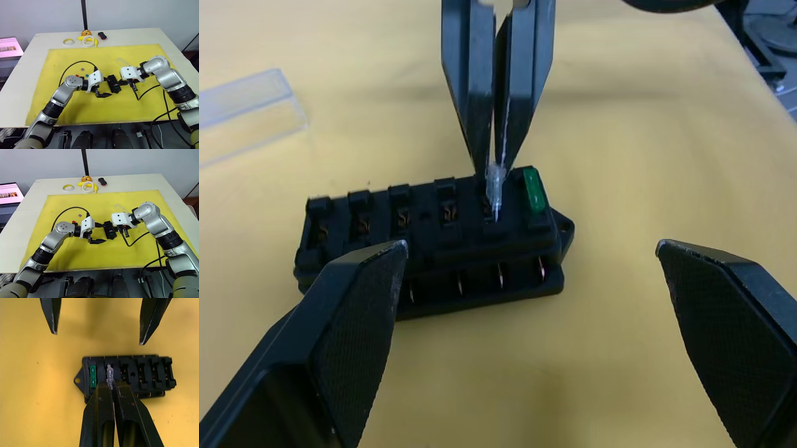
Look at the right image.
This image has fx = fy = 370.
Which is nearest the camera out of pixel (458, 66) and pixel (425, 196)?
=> Pixel (458, 66).
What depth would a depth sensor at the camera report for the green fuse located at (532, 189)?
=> 0.127 m.
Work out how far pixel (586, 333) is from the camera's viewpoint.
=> 0.129 m.
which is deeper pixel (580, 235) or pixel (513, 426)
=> Pixel (580, 235).
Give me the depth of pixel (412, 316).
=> 0.133 m.
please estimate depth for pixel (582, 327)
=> 0.130 m.
